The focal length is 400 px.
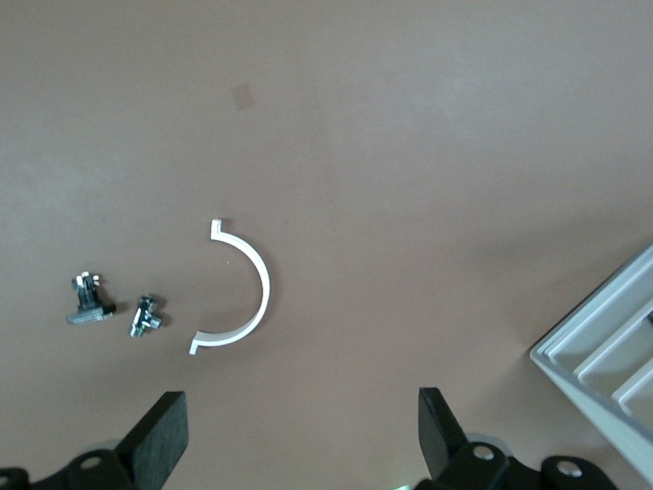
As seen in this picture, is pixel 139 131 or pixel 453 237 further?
pixel 453 237

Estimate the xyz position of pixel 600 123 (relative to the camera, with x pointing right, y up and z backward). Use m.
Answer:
(0.381, 0.178, -0.551)

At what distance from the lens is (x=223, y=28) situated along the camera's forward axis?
19.66 inches

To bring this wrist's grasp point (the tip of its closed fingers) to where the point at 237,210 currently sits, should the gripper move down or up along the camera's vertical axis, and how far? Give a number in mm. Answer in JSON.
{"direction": "up", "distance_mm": 115}

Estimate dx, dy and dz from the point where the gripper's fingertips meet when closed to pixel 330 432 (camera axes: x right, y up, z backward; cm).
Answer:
(1.1, -22.0, -44.3)

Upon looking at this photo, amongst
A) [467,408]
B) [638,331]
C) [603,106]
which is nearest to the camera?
[638,331]

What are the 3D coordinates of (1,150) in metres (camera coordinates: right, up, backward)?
(-0.424, 0.128, -0.507)

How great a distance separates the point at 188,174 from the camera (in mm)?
527

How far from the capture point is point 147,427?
0.400ft

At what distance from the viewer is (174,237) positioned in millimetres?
541

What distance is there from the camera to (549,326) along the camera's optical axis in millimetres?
600

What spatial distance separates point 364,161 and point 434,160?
97mm

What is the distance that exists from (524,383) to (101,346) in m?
0.637

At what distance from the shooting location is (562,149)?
0.554m

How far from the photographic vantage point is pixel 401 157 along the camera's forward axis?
0.542m

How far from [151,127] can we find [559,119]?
21.85 inches

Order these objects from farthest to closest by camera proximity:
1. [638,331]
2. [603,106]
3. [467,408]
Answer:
[467,408], [603,106], [638,331]

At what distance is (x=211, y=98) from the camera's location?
20.19 inches

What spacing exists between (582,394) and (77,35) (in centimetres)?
78.3

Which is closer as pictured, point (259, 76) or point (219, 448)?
point (259, 76)

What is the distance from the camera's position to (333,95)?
20.56 inches

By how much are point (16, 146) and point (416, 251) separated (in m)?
0.550

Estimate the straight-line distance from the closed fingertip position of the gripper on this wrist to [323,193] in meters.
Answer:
0.404

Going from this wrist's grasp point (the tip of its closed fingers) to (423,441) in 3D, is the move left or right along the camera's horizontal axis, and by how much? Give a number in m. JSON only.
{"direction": "right", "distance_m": 0.045}

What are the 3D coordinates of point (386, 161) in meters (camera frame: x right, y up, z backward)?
(0.077, 0.120, -0.542)

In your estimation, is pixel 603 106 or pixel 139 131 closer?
pixel 139 131

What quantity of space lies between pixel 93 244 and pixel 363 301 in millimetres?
382
